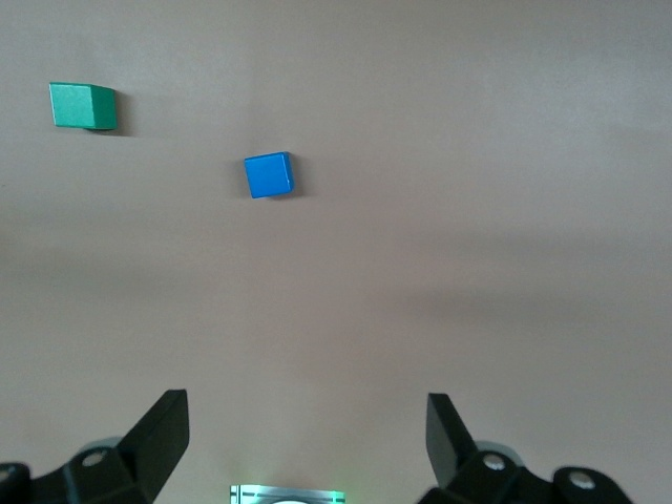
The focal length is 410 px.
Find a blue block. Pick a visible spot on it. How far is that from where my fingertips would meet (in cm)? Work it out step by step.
Where the fingertips would meet: at (311, 401), depth ≈ 16.4 cm
Blue block: at (269, 170), depth ≈ 49.1 cm
Forward = object depth - fingertip depth = 49.1 - 16.4 = 32.7 cm
Right of the fingertips ≈ -7.3 cm
Down from the fingertips ≈ -16.0 cm
Straight-line distance = √(forward² + right² + down²) = √(32.7² + (-7.3)² + (-16.0)²) = 37.1 cm
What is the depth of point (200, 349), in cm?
60.9
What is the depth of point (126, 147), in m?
0.531
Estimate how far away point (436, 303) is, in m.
0.591
